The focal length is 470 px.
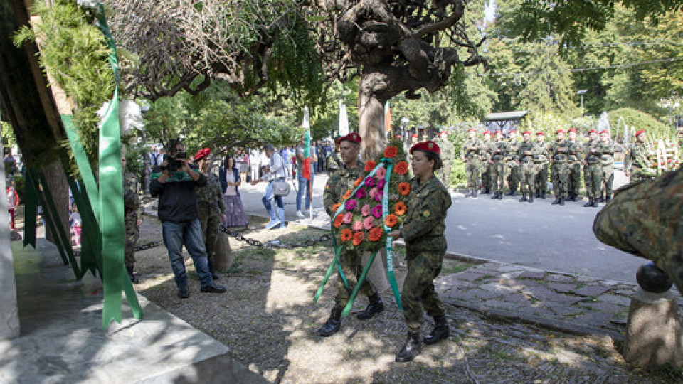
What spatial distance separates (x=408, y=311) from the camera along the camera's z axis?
438cm

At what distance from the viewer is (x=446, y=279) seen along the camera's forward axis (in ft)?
22.2

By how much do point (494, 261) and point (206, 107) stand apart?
6.23 meters

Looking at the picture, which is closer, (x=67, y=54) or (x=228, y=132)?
(x=67, y=54)

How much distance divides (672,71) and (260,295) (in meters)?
22.5

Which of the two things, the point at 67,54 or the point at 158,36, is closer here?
the point at 67,54

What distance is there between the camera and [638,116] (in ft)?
101

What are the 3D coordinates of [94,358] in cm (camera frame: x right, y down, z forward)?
(-138, 93, 261)

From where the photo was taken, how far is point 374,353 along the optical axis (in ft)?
14.7

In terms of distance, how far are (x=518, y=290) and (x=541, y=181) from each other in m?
10.8

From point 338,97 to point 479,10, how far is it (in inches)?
456

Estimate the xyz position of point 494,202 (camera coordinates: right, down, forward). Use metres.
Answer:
(5.00, 0.34, 15.32)

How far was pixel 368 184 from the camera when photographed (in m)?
4.98

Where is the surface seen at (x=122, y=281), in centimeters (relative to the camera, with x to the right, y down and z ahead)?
(-143, 59, 304)

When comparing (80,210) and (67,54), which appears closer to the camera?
(67,54)

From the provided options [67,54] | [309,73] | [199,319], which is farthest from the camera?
[309,73]

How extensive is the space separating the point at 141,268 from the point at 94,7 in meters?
6.30

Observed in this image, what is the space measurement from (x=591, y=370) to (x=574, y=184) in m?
12.2

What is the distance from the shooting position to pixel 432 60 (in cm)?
622

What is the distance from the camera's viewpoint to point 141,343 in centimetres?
283

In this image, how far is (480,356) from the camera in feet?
14.1

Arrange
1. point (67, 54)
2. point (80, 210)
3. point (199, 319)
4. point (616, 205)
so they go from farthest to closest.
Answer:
point (199, 319) → point (80, 210) → point (67, 54) → point (616, 205)

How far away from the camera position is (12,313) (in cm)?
279
